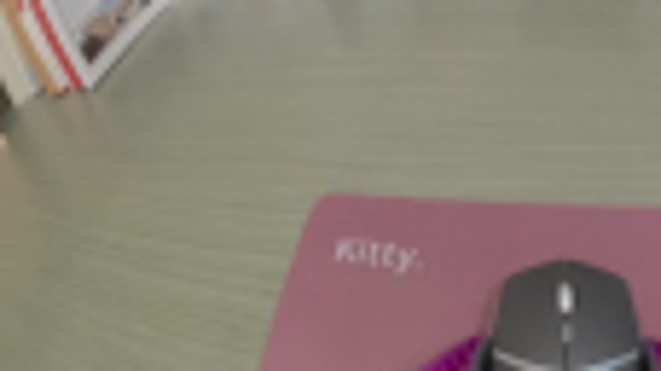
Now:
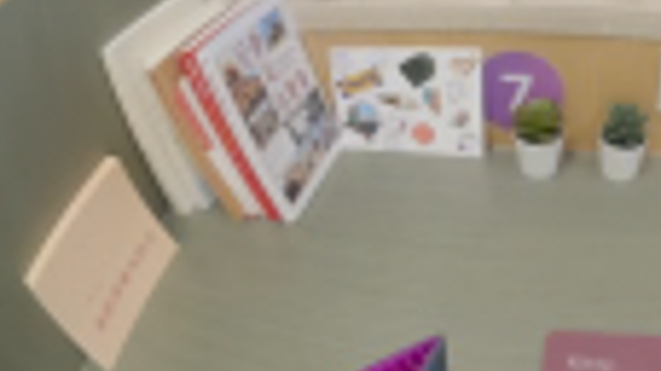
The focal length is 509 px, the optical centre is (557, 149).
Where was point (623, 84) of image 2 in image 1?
out of view
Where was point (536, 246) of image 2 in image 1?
[346, 73]
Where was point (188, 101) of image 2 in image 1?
out of view
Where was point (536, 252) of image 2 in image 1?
[343, 81]
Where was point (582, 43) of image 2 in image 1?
out of view
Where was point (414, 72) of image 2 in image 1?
out of view
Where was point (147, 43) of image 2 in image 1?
out of view
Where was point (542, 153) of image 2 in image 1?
out of view
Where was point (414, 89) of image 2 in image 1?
out of view
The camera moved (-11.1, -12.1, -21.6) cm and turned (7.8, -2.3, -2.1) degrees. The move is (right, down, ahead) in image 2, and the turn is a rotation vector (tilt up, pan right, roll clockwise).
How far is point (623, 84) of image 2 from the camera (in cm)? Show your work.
Same point in image 1: out of view, so can't triangulate
Depth by eye ≈ 63.2 cm
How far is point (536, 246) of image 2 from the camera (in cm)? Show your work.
Same point in image 1: (346, 73)
Lens distortion: too large to triangulate
Depth by eye ≈ 56.4 cm
